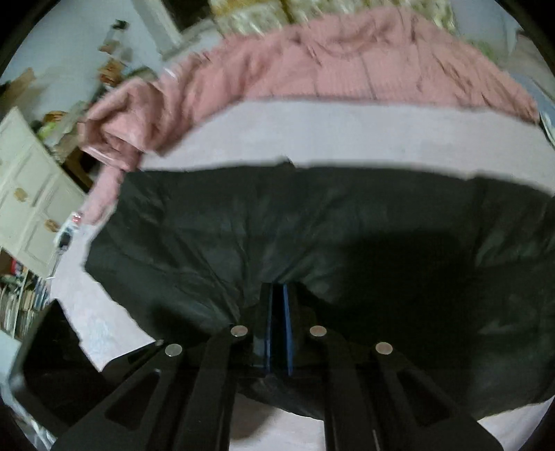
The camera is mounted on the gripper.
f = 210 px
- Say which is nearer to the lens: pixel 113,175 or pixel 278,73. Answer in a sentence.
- That's pixel 278,73.
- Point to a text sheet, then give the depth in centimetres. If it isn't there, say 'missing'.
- missing
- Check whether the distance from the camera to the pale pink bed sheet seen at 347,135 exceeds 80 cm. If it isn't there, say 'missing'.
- No.
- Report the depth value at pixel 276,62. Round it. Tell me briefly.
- Estimated at 42 cm.
